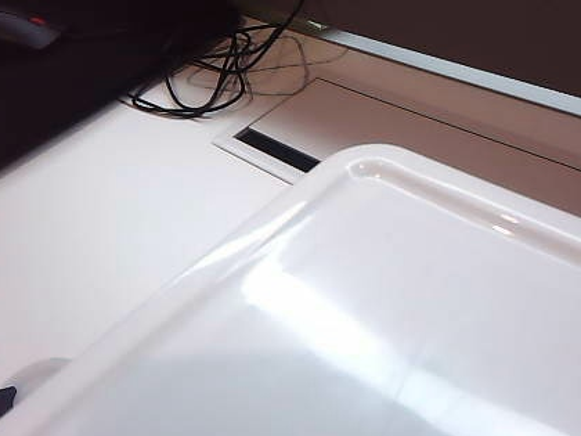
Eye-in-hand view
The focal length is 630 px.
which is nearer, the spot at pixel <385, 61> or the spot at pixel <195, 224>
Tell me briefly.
The spot at pixel <195, 224>.
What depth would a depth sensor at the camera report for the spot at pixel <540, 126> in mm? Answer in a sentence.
It's about 411 mm away.
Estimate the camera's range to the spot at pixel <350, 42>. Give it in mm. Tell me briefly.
Looks like 540 mm.
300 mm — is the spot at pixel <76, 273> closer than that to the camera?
No
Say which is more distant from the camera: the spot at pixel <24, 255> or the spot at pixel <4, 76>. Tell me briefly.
Farther: the spot at pixel <4, 76>
